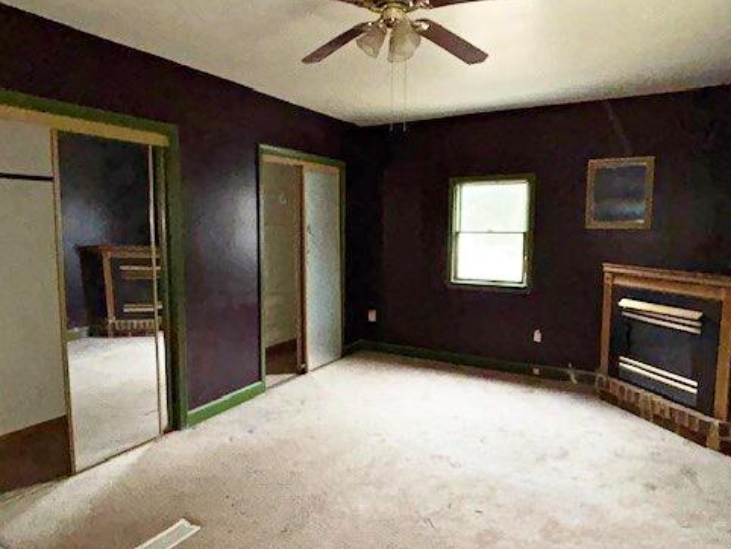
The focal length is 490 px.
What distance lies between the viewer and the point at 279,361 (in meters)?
5.38

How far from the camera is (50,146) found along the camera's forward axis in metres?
2.83

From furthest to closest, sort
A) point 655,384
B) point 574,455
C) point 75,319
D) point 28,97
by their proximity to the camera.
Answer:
point 75,319 > point 655,384 > point 574,455 > point 28,97

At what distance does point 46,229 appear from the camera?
2.95 m

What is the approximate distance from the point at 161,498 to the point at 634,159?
4454 mm

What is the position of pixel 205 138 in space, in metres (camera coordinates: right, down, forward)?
(-1.21, -1.02, 3.68)

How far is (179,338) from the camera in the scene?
3521mm

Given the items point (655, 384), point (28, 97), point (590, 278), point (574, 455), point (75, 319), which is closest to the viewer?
point (28, 97)

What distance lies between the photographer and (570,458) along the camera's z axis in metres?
3.23

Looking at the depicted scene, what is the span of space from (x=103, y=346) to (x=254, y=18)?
443 centimetres

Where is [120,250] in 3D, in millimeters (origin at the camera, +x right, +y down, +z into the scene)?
(-2987, -286, 5924)

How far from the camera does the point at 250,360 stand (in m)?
4.25

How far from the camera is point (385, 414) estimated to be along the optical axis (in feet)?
12.9

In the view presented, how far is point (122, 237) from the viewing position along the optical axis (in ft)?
20.2

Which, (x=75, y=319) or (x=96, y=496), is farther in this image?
(x=75, y=319)

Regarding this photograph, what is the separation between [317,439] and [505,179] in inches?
123

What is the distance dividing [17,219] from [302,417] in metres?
2.35

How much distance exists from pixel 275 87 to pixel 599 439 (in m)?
3.64

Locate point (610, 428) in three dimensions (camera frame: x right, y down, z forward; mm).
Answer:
(1817, 1145, 3724)

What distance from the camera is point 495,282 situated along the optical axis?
5.17 metres

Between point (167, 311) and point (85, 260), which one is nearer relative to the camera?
point (167, 311)

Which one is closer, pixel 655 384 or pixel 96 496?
pixel 96 496

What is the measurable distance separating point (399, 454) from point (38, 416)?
2.31m
